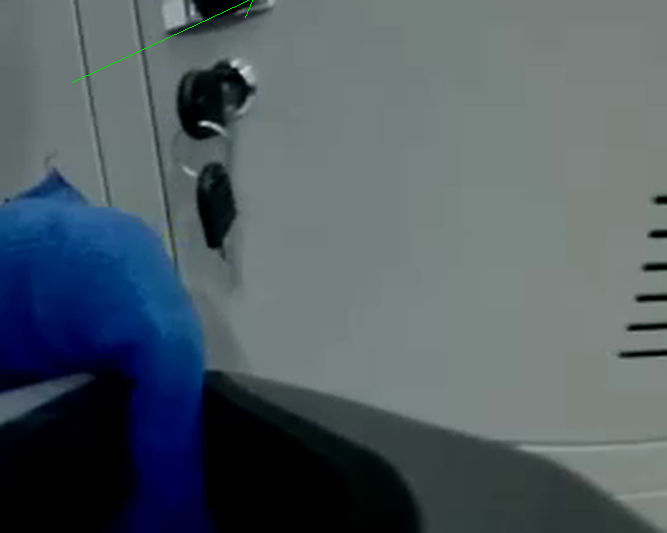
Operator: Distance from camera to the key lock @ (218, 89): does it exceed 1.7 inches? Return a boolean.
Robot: True
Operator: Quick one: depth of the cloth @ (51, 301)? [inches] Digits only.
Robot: 3.1
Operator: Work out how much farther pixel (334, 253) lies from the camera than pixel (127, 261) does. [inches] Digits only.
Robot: 2.1
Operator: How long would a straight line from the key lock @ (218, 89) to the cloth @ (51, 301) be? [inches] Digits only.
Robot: 3.0
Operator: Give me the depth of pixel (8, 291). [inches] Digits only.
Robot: 2.9
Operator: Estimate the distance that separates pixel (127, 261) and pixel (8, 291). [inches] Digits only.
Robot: 1.3
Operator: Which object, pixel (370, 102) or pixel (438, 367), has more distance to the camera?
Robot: pixel (438, 367)
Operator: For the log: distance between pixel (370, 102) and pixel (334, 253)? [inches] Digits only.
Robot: 2.1
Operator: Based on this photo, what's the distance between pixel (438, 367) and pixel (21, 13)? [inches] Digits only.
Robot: 9.6
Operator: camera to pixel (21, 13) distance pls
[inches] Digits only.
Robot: 4.4
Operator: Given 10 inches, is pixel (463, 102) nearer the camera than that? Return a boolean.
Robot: True
